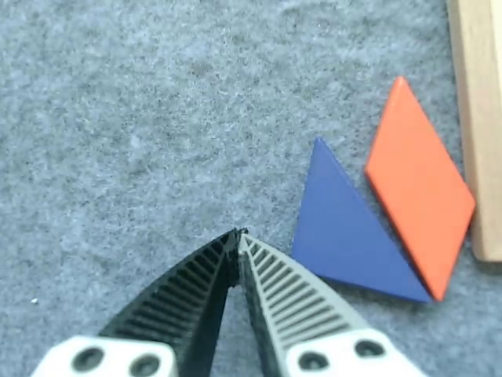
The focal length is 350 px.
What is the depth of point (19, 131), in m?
0.147
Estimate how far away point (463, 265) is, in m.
0.120
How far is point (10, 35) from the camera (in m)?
0.151
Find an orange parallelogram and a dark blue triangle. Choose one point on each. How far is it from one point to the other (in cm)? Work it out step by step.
Orange parallelogram: pixel (422, 192), depth: about 11.5 cm
Dark blue triangle: pixel (342, 243), depth: about 11.7 cm
Difference across the image: about 3.0 cm
Depth difference = 11.7 - 11.5 = 0.2 cm
Distance = sqrt(difference across the image^2 + depth difference^2) = sqrt(3.0^2 + 0.2^2) = 3.0 cm
